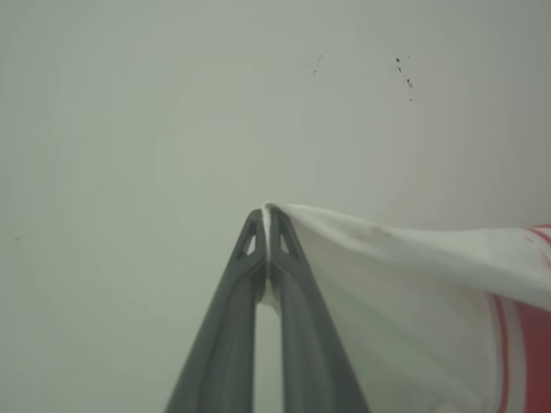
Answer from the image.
<question>between the surface at 171,140 and the surface at 3,292 which is further from camera</question>
<answer>The surface at 3,292.</answer>
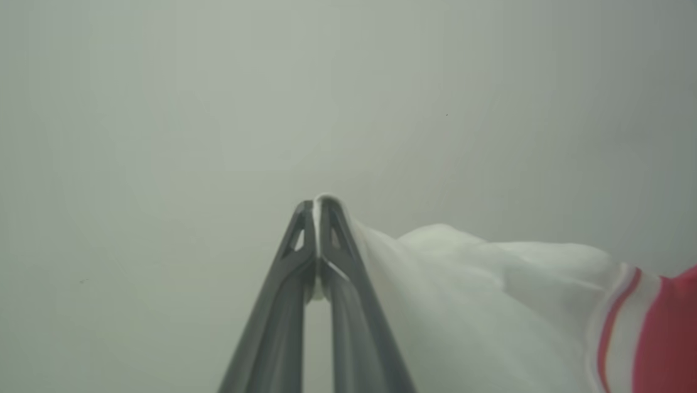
<question>between the surface at 470,73 and the surface at 225,297 which is further from camera</question>
<answer>The surface at 470,73.</answer>
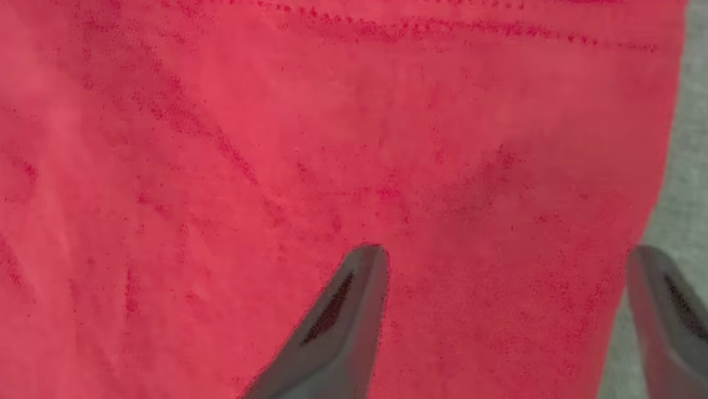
<question>between the surface at 559,257 and the surface at 68,112 which is further from camera</question>
<answer>The surface at 68,112.</answer>
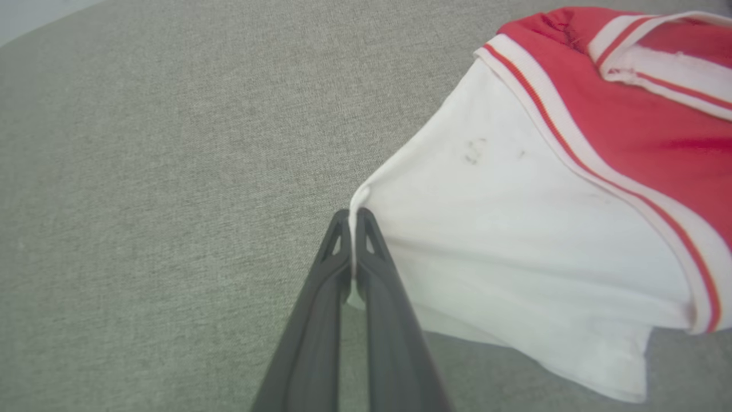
<question>between the surface at 561,90 and the surface at 89,98 which is further from camera</question>
<answer>The surface at 89,98.</answer>
